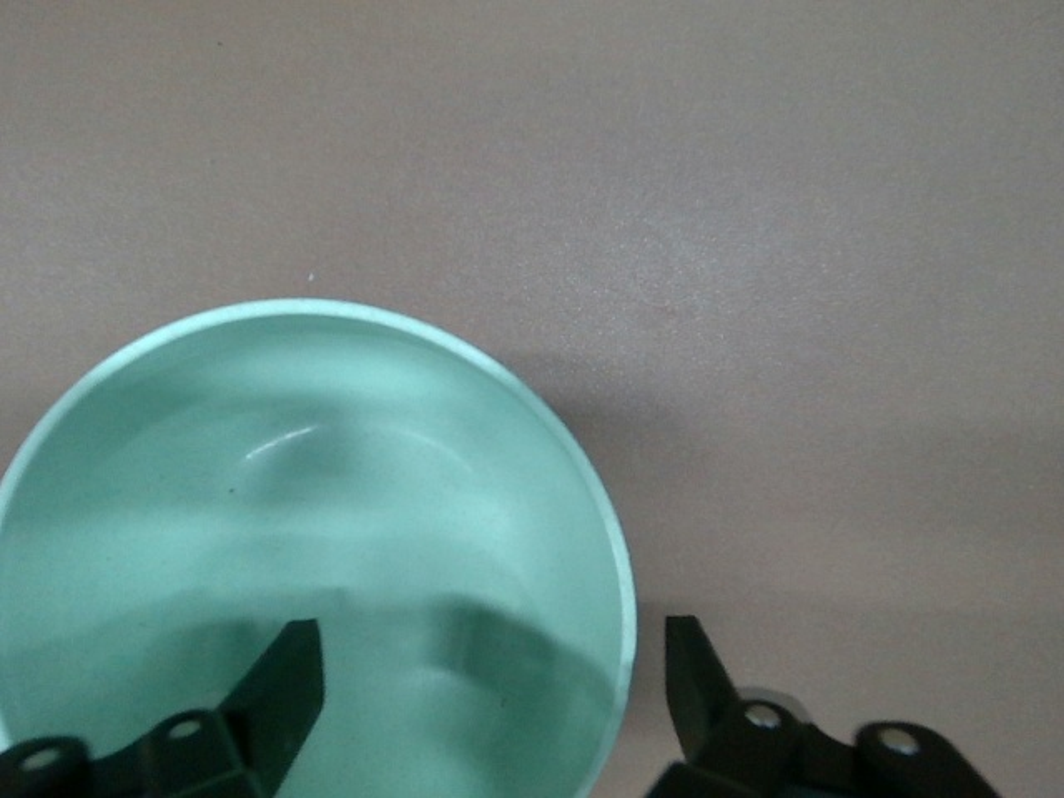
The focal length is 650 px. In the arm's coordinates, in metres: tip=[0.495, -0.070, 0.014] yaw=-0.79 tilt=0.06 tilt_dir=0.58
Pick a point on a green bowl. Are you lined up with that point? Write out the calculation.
Green bowl: at (301, 501)
Where the gripper would land: (495, 622)
Error right in the picture ≈ -0.052 m
Error up in the picture ≈ 0.033 m
Picture right, in the arm's axes = (cos(yaw), sin(yaw)) = (cos(-0.79), sin(-0.79)) = (0.704, -0.710)
Picture up, in the arm's axes = (-sin(yaw), cos(yaw)) = (0.710, 0.704)
Move = error right × picture right + error up × picture up = -0.052 × (0.704, -0.710) + 0.033 × (0.710, 0.704) = (-0.013, 0.060) m
Target = tip + move = (0.495, -0.070) + (-0.013, 0.060) = (0.482, -0.010) m
Length of the move = √((-0.013)² + 0.060²) = 0.061 m
Lined up (within 0.02 m)? 0.061 ≥ 0.02, so no
